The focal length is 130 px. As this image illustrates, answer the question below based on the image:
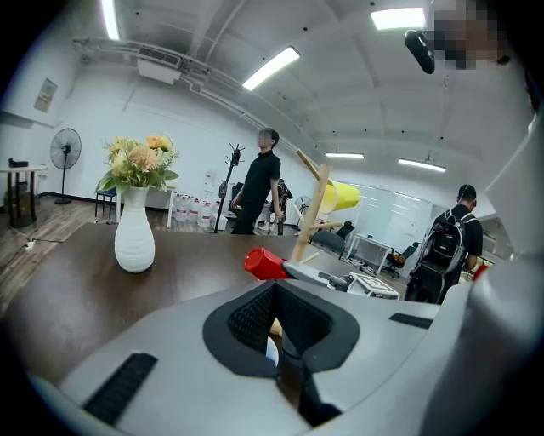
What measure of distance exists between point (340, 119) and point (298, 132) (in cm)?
146.7

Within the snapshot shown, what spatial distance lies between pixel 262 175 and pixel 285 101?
123.90 inches

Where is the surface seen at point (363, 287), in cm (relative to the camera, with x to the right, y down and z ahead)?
(12.6, 9.9, 14.4)

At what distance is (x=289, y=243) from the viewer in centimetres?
77.4

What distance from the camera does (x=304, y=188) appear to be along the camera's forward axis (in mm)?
5210

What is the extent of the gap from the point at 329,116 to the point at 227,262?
13.968 ft

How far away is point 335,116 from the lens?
2.81 meters

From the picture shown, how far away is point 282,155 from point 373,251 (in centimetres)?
415.2

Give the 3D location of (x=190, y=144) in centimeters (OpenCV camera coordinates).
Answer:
(-183.6, -161.5, 235.6)

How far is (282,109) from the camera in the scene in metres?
3.15

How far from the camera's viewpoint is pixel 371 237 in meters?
3.08

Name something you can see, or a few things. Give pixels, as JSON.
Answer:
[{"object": "vase", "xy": [134, 241]}]

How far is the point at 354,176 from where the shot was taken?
4028mm

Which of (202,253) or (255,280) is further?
(202,253)

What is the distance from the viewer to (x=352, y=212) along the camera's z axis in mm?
3930

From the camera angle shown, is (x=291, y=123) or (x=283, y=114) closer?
(x=283, y=114)

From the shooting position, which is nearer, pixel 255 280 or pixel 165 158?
pixel 165 158

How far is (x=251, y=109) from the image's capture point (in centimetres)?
277.1
